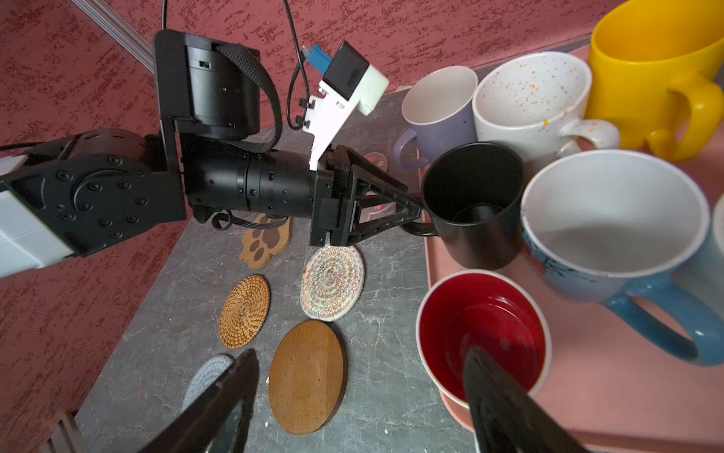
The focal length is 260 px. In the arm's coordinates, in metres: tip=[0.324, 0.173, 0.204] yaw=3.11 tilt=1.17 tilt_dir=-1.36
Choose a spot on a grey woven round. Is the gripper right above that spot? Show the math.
Grey woven round: at (333, 276)
Where the gripper would land: (433, 389)
Offset right in the image ≈ -0.134 m
Offset up in the image ≈ 0.136 m
Image right, in the arm's axes = (cos(yaw), sin(yaw)) = (cos(3.11), sin(3.11)) = (-1.000, 0.032)
Image up, in the arm's axes = (-sin(yaw), cos(yaw)) = (-0.032, -1.000)
Move = offset right × image right + offset up × image up = -0.134 × (-1.000, 0.032) + 0.136 × (-0.032, -1.000) = (0.130, -0.140) m
Target = tip + move = (0.324, 0.173) + (0.130, -0.140) = (0.454, 0.033) m
Length of the move = √(0.130² + (-0.140)²) = 0.191 m
Lined up (within 0.02 m)? 0.191 ≥ 0.02, so no
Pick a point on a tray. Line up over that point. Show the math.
Tray: at (632, 400)
Where the gripper would land: (433, 389)
Offset right in the image ≈ 0.116 m
Offset up in the image ≈ -0.007 m
Image right, in the arm's axes = (cos(yaw), sin(yaw)) = (cos(3.11), sin(3.11)) = (-1.000, 0.032)
Image up, in the arm's axes = (-sin(yaw), cos(yaw)) = (-0.032, -1.000)
Move = offset right × image right + offset up × image up = 0.116 × (-1.000, 0.032) + (-0.007) × (-0.032, -1.000) = (-0.116, 0.011) m
Target = tip + move = (0.324, 0.173) + (-0.116, 0.011) = (0.208, 0.184) m
Length of the move = √((-0.116)² + 0.011²) = 0.117 m
Lined up before moving (within 0.02 m)? 0.117 ≥ 0.02, so no
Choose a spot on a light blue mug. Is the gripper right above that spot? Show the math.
Light blue mug: at (614, 211)
Where the gripper would land: (433, 389)
Offset right in the image ≈ 0.147 m
Offset up in the image ≈ 0.098 m
Image right, in the arm's axes = (cos(yaw), sin(yaw)) = (cos(3.11), sin(3.11)) = (-1.000, 0.032)
Image up, in the arm's axes = (-sin(yaw), cos(yaw)) = (-0.032, -1.000)
Move = offset right × image right + offset up × image up = 0.147 × (-1.000, 0.032) + 0.098 × (-0.032, -1.000) = (-0.150, -0.093) m
Target = tip + move = (0.324, 0.173) + (-0.150, -0.093) = (0.174, 0.080) m
Length of the move = √((-0.150)² + (-0.093)²) = 0.176 m
Lined up (within 0.02 m)? 0.176 ≥ 0.02, so no
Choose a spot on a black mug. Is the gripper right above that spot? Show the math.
Black mug: at (473, 181)
Where the gripper would land: (433, 389)
Offset right in the image ≈ 0.066 m
Offset up in the image ≈ 0.160 m
Image right, in the arm's axes = (cos(yaw), sin(yaw)) = (cos(3.11), sin(3.11)) = (-1.000, 0.032)
Image up, in the arm's axes = (-sin(yaw), cos(yaw)) = (-0.032, -1.000)
Move = offset right × image right + offset up × image up = 0.066 × (-1.000, 0.032) + 0.160 × (-0.032, -1.000) = (-0.071, -0.158) m
Target = tip + move = (0.324, 0.173) + (-0.071, -0.158) = (0.253, 0.015) m
Length of the move = √((-0.071)² + (-0.158)²) = 0.173 m
Lined up (within 0.02 m)? 0.173 ≥ 0.02, so no
